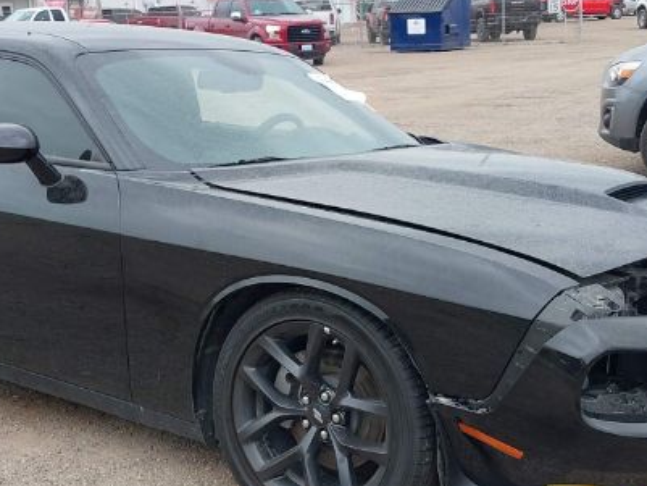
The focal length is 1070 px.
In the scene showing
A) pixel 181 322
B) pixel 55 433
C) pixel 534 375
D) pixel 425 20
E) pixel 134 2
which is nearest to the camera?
pixel 534 375

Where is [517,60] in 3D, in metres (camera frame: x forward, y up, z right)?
(26.78, 4.49, 4.78)

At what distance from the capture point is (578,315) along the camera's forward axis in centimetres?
262

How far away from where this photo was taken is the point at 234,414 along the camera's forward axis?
3174 millimetres

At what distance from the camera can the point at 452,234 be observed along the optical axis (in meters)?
2.85

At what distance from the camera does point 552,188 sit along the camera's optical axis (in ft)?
11.0

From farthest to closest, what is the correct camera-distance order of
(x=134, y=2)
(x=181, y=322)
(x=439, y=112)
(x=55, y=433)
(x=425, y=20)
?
(x=134, y=2), (x=425, y=20), (x=439, y=112), (x=55, y=433), (x=181, y=322)

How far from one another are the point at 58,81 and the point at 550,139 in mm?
8137

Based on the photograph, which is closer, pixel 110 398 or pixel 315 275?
pixel 315 275

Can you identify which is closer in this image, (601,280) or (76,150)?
(601,280)

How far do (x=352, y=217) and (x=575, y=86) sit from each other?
15680 millimetres

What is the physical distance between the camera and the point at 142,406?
343 cm

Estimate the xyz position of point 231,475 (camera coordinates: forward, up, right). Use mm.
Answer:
(3484, -762, -301)

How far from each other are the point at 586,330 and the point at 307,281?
773 millimetres

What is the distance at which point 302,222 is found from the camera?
3.04m

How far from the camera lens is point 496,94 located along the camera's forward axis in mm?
16867

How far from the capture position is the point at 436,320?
2.72m

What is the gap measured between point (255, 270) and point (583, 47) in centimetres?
3075

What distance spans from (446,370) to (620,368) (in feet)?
1.53

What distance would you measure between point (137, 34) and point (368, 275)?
1807 mm

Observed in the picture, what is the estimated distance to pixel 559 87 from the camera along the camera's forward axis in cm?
1768

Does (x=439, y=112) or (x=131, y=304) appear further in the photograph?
(x=439, y=112)

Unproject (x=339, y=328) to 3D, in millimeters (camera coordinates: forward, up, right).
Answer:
(2908, -233, 44)
